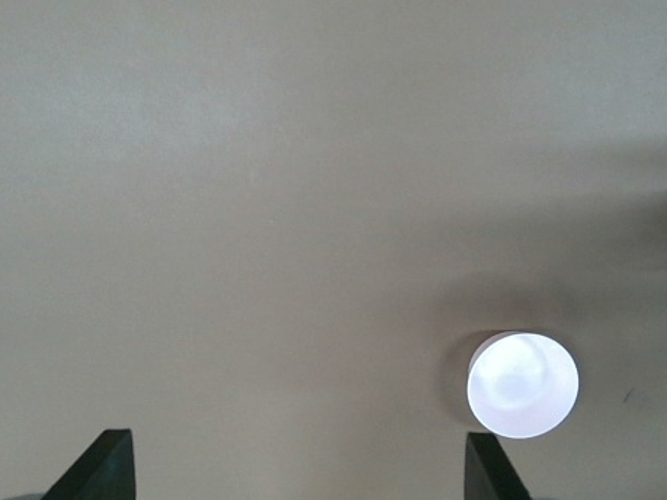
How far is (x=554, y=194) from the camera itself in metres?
0.601

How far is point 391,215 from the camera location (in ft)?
1.989

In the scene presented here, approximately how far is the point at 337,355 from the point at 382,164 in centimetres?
21.7

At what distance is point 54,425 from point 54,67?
40.1 centimetres

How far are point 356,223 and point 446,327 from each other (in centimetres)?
15.5

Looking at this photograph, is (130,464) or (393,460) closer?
(130,464)

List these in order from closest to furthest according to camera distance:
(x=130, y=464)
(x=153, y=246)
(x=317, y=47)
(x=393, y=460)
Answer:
(x=130, y=464), (x=317, y=47), (x=153, y=246), (x=393, y=460)

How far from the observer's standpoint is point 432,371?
25.04 inches

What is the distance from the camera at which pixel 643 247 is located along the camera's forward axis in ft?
2.003

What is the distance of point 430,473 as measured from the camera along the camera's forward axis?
2.157ft

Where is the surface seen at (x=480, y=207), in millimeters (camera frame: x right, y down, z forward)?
(157, -46, 604)

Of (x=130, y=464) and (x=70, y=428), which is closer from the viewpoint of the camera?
(x=130, y=464)

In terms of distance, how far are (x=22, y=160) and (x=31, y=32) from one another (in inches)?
5.19

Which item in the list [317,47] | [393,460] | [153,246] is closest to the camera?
[317,47]

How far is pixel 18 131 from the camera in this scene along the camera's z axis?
0.594m

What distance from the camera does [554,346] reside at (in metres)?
0.607

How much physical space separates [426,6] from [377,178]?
17.9 centimetres

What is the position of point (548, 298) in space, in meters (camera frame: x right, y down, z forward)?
(0.238, 0.054, 0.621)

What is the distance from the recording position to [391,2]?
56.9 cm

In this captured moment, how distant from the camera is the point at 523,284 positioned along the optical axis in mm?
618

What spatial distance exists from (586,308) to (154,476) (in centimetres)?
53.4

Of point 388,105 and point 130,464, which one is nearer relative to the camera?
point 130,464

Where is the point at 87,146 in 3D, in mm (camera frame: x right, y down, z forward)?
(-260, -110, 596)
